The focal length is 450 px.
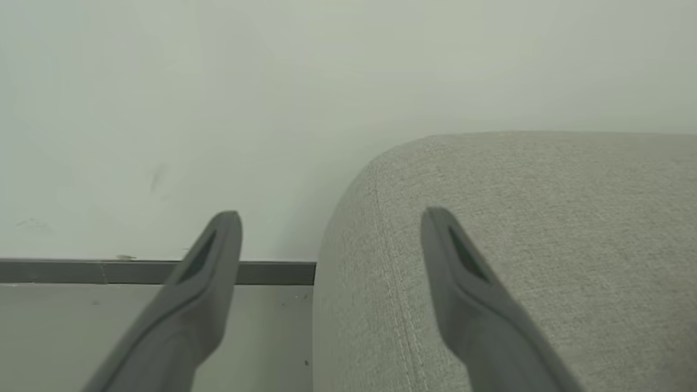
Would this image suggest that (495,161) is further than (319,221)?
No

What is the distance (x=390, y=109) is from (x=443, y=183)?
0.208 meters

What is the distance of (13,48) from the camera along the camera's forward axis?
1.363 feet

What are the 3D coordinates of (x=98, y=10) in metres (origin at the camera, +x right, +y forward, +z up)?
(-0.225, 0.407, 0.167)

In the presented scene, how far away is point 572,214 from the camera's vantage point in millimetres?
277

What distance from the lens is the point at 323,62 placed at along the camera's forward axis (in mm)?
462

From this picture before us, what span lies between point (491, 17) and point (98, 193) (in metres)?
0.466

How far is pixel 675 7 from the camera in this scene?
0.459 m

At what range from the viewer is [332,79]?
47.4cm

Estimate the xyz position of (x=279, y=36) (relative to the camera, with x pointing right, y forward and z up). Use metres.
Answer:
(-0.066, 0.441, 0.149)

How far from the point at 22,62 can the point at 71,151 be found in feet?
0.334

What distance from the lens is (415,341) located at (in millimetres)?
220

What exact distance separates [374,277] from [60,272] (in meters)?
0.530

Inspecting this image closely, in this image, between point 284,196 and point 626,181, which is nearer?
point 626,181

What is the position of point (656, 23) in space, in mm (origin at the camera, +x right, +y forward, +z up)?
(288, 467, 161)

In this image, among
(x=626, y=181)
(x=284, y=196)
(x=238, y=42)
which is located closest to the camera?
(x=626, y=181)

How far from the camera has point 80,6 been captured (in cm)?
40.3

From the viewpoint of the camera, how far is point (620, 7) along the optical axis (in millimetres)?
456

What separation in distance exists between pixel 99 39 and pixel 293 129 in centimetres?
20.5

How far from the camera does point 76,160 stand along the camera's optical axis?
49.6 cm

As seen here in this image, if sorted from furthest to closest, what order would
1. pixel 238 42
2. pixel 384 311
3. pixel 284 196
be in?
pixel 284 196 > pixel 238 42 > pixel 384 311

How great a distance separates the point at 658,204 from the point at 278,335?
1.503 feet

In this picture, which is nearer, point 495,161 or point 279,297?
point 495,161
